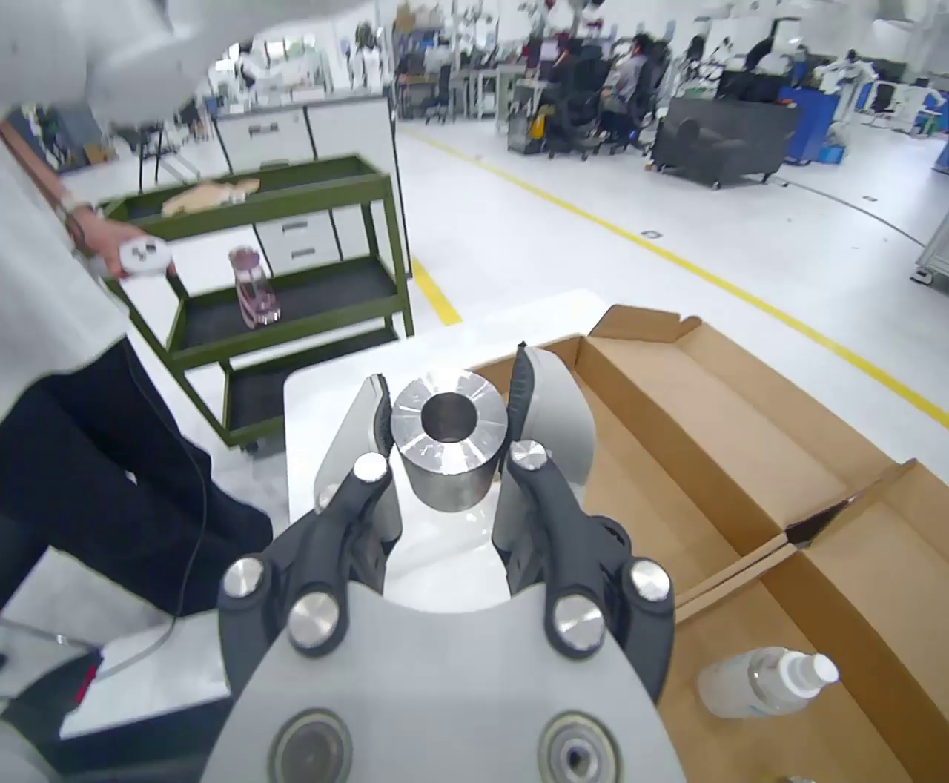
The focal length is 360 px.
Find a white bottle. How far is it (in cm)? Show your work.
Pixel: (764, 678)
Edge pixels: (763, 647), (773, 716)
Apparent span = √((773 − 763)² + (716 − 647)²) = 70 px
Actual span ≈ 4.2 cm
Distance = focal length × actual span ÷ apparent span = 360 × 4.2 ÷ 70 = 21.6 cm
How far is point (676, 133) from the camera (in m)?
2.772
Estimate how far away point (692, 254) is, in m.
1.949
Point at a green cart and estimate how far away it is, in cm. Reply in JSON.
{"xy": [307, 296], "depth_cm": 111.2}
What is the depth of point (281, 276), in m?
1.130
